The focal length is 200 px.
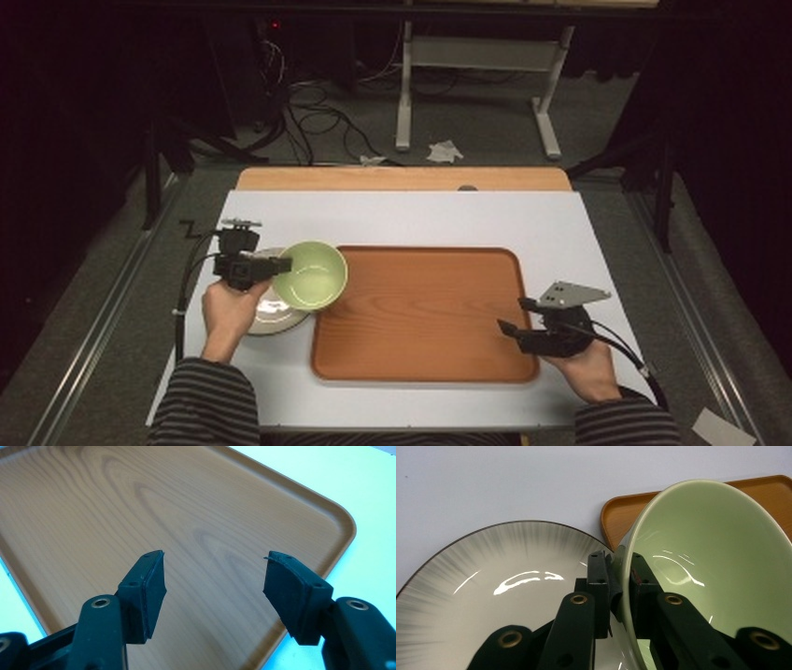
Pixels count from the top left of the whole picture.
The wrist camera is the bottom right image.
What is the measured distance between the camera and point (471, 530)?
0.602 feet

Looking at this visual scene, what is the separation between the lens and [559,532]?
0.179 meters

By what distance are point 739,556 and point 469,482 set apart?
0.237 metres

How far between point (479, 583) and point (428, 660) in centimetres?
5.8

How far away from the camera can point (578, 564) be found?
18.9 centimetres

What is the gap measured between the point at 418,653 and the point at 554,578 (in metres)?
0.104

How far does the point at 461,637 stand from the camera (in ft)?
0.484

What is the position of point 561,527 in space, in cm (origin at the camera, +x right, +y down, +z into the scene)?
(-2.8, -2.7, 17.8)

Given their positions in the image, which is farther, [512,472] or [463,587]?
[512,472]

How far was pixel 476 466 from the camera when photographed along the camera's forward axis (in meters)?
0.207

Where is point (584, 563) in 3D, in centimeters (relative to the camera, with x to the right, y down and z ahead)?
(-0.9, 0.5, 18.9)

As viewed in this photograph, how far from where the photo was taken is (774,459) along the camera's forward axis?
38.8cm

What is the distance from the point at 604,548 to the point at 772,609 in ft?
0.392

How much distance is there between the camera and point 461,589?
15.5 cm

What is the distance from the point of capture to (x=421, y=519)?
0.175 m

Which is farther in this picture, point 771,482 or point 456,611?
point 771,482

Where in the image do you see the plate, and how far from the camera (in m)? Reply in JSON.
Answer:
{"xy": [488, 581], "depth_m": 0.165}

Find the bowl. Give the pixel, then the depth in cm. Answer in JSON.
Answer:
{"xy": [714, 567], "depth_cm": 13.8}

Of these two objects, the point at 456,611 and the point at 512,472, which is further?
the point at 512,472
